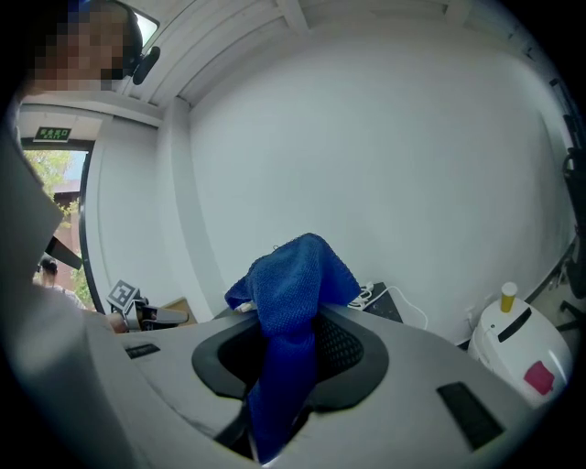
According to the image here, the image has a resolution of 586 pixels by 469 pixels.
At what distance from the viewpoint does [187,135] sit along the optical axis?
89.3 cm

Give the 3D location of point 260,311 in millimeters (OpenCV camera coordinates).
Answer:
(-21, 48, 80)

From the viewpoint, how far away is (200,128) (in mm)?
959

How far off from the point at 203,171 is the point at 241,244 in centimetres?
71.2

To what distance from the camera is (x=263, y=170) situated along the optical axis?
2.728 ft

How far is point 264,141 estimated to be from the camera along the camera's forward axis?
0.795 metres

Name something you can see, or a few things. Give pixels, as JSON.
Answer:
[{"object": "window", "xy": [55, 183]}]

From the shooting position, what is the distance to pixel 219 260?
1072mm

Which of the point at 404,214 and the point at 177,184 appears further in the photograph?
the point at 177,184

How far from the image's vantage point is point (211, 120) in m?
0.912

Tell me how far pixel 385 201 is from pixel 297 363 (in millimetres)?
784

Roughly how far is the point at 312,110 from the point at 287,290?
1.002m

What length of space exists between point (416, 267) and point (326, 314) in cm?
86.4

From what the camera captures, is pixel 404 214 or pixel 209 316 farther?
pixel 209 316

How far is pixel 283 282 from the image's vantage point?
0.085 meters

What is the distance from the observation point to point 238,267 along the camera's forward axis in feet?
3.315

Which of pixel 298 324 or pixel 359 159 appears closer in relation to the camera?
pixel 298 324

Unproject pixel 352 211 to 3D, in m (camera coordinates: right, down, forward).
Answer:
(0.319, -0.132, 0.705)
